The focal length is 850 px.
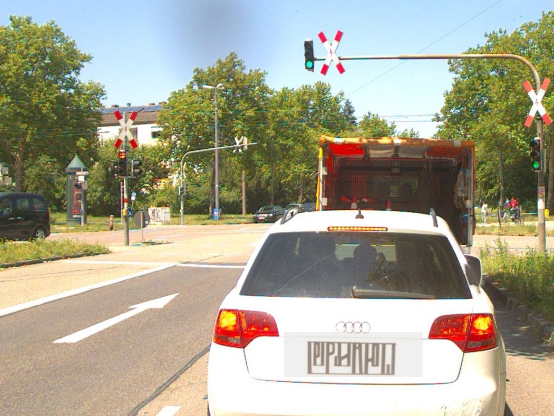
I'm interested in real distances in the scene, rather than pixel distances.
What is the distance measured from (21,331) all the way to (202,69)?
2798 inches

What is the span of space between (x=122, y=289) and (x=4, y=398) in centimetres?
821

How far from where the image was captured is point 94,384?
728cm

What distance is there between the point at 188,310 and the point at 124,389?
5.20 m

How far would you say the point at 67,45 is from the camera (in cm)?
7294

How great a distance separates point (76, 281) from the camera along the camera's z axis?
16.8m

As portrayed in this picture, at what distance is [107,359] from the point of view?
846cm

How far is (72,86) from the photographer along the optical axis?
72008 mm

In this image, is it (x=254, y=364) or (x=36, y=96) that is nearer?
(x=254, y=364)

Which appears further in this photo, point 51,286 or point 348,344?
point 51,286

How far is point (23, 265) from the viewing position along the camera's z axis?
20.8 meters

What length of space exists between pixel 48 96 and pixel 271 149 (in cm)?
2052

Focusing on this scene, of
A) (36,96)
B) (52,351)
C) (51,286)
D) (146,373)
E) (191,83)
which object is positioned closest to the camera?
(146,373)

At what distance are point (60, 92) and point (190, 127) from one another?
10775 millimetres

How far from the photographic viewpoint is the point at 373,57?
25.1 meters

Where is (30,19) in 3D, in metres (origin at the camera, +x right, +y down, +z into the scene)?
(-20.42, -14.99, 73.55)

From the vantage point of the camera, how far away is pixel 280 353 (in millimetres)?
4373

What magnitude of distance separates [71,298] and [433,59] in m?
14.1

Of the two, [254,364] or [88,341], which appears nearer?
[254,364]

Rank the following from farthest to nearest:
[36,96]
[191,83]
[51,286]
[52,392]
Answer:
[191,83] → [36,96] → [51,286] → [52,392]

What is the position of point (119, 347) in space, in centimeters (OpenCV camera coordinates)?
(-161, 137, 904)

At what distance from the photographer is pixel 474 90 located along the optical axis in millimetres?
68227

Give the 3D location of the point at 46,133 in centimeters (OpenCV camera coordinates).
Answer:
(-1916, -590, 7374)
